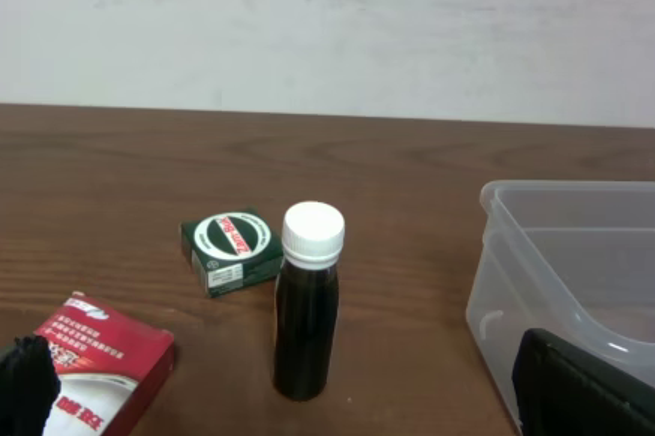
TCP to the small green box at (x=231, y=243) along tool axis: 22.6 centimetres
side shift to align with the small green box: left 3.0 centimetres
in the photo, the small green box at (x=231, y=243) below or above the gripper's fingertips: above
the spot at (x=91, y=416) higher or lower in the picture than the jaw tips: lower
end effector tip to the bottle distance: 14.2 centimetres
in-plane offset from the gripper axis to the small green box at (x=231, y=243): left 3.0 centimetres; down 12.0 centimetres
